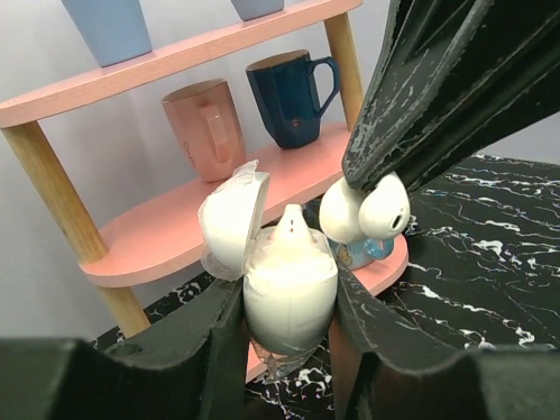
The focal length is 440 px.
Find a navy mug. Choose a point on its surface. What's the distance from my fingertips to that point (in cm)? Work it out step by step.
Where the fingertips would meet: pixel (288, 272), depth ≈ 14.9 cm
Navy mug: pixel (291, 99), depth ≈ 54.1 cm
Forward = object depth - fingertip depth = 54.1 - 14.9 = 39.2 cm
Right of the fingertips ≈ -0.2 cm
Down from the fingertips ≈ -16.3 cm
Distance = √(forward² + right² + down²) = √(39.2² + (-0.2)² + (-16.3)²) = 42.5 cm
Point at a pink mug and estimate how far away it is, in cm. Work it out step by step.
Location: (209, 127)
Edges: (178, 142), (238, 122)
Size in pixels = √((238 - 178)² + (142 - 122)²) = 63 px
Physical size ≈ 7.5 cm
Depth = focal length × physical size / size in pixels = 440 × 7.5 / 63 = 52.4 cm
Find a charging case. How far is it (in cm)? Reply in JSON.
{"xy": [288, 284], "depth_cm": 10.1}
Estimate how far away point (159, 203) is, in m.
0.536
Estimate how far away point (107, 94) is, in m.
0.341
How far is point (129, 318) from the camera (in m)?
0.478
